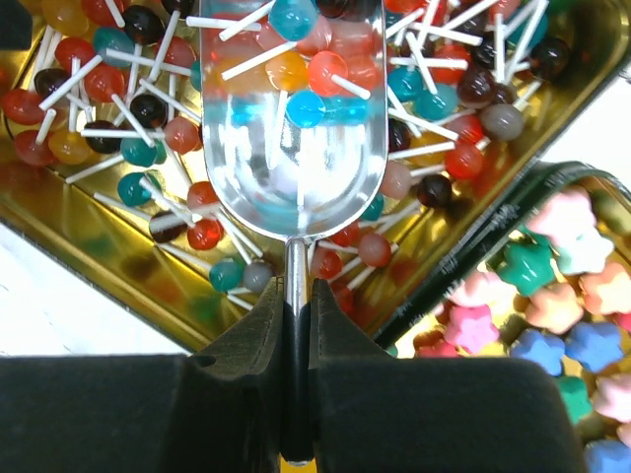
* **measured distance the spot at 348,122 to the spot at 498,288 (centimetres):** 10
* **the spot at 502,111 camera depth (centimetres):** 14
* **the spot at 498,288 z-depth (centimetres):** 17
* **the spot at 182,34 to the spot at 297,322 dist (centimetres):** 12
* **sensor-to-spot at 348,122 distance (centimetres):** 12
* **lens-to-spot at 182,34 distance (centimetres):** 15
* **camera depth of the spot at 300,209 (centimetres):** 12
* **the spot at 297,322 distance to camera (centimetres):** 10
